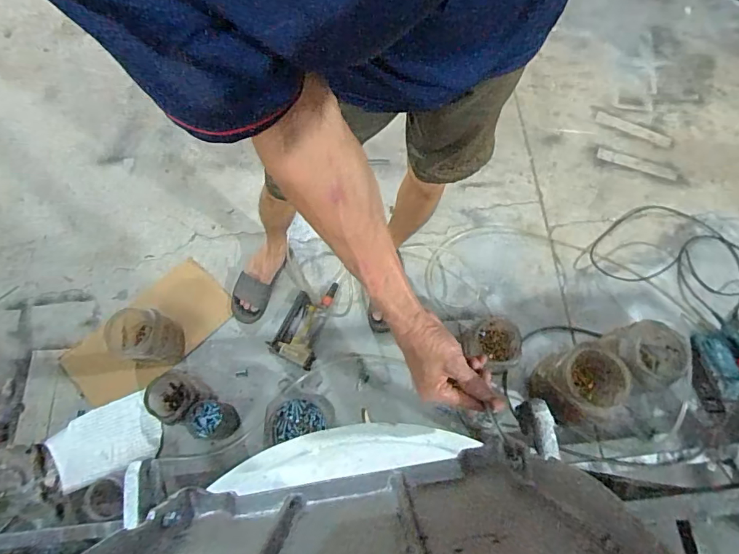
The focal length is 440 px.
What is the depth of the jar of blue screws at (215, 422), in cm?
111.8
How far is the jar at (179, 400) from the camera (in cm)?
113.2
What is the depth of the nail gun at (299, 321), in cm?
125.6
